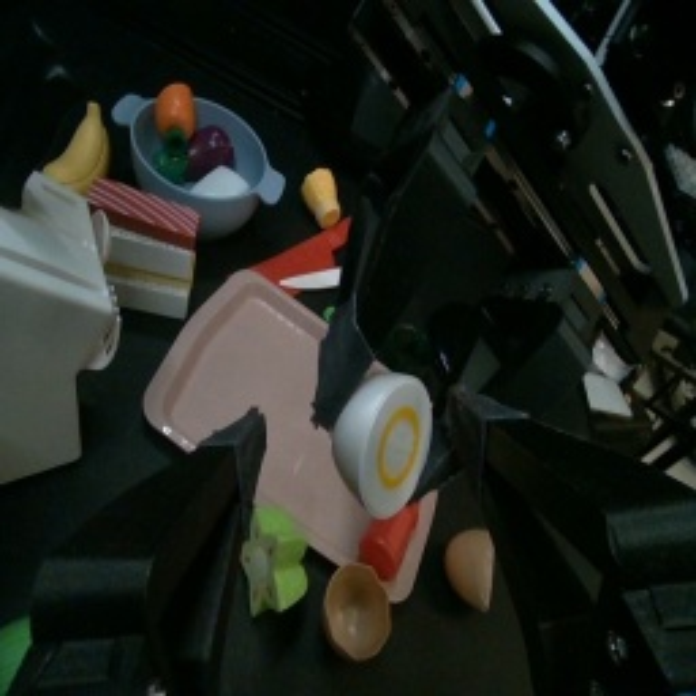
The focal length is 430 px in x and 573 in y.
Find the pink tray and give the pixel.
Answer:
(240,354)

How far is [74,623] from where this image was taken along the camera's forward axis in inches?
2.68

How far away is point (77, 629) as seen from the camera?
68 mm

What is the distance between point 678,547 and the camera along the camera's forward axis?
0.073 metres

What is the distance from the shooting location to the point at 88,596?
0.225 ft

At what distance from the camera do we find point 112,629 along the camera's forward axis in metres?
0.068

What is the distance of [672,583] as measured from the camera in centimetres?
7.3

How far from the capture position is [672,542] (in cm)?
7.3

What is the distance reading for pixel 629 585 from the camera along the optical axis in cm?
7.2

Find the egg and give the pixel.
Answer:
(384, 439)
